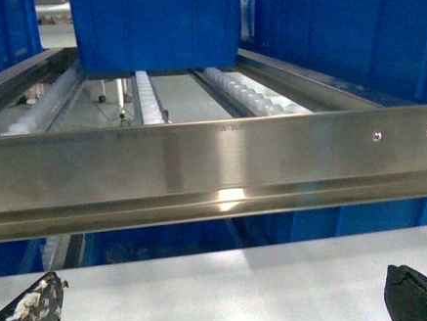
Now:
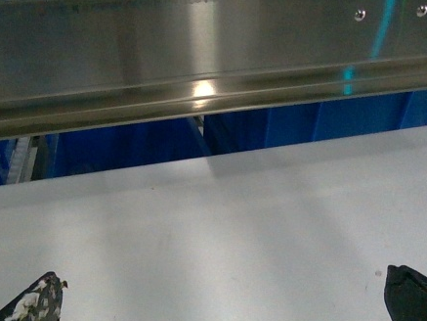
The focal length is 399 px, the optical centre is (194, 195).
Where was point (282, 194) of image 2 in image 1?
[312, 286]
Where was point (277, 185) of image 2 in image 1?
[307, 277]
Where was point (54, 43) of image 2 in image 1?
[122, 161]
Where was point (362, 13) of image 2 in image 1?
[378, 135]
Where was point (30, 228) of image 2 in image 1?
[86, 311]
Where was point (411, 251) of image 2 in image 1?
out of view
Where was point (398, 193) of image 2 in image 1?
hidden
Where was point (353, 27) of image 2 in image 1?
[370, 146]
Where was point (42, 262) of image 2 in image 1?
out of view
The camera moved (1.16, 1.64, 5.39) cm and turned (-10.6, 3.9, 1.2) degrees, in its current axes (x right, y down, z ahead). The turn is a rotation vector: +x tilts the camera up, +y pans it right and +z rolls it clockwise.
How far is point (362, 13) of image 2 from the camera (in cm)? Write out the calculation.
Match in image 1: (378, 135)
Lens distortion: small
Corrected for the turn = (378, 135) rotated by (10.6, -3.9, -1.2) degrees = (352, 56)
Shift in y = 56 - 13 = 43 px
Pixels from centre = 56 - 195 = -139 px
Depth = (focal length × move down - pixels from centre × move ahead) / shift = (399 × 1.64 - (-139) × 5.39) / 43 = (654.36 - (-749.21)) / 43 = 1403.57 / 43 = 32.6 cm
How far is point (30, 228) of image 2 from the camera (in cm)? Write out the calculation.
Match in image 1: (86, 311)
Lens distortion: small
Corrected for the turn = (86, 311) rotated by (10.6, -3.9, -1.2) degrees = (62, 238)
Shift in x = 62 - 30 = 32 px
Pixels from centre = 62 - 194 = -132 px
Depth = (focal length × move right - pixels from centre × move ahead) / shift = (399 × 1.16 - (-132) × 5.39) / 32 = (462.84 - (-711.48)) / 32 = 1174.32 / 32 = 36.7 cm
